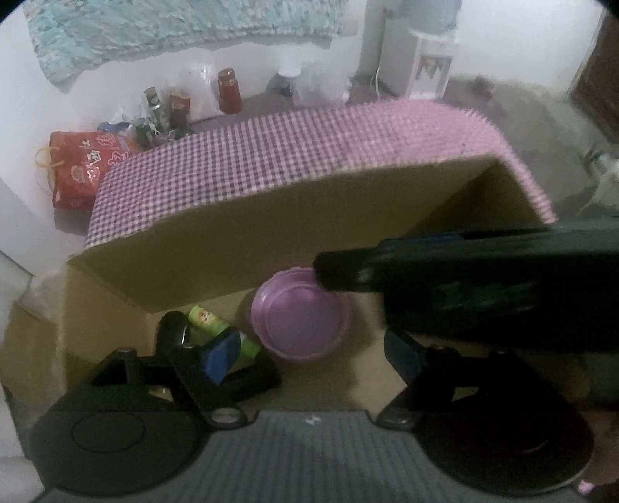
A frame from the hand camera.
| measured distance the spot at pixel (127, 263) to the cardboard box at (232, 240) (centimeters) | 7.8 |
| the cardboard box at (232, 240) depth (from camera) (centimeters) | 18.9 |
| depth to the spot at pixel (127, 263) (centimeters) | 17.2 |
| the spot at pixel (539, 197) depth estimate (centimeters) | 31.2 |
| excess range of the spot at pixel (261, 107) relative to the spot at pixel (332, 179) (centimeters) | 92.4 |
